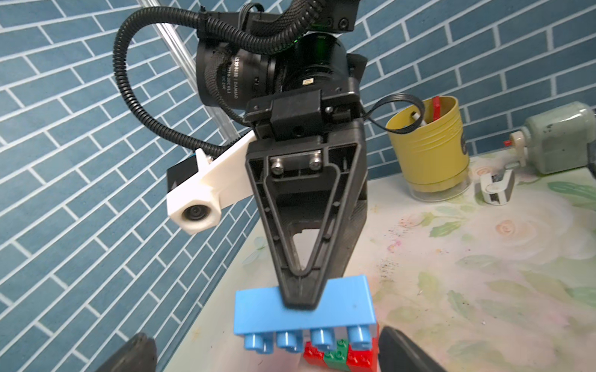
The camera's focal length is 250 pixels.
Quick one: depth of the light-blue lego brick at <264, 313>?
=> Around 11.0 centimeters.
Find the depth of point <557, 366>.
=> Around 28.4 centimeters.
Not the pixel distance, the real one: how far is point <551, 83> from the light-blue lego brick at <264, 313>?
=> Around 65.5 centimeters.
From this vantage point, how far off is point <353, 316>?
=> Around 9.8 centimeters.
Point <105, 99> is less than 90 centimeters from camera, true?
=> Yep.
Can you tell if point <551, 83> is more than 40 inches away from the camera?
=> Nope.
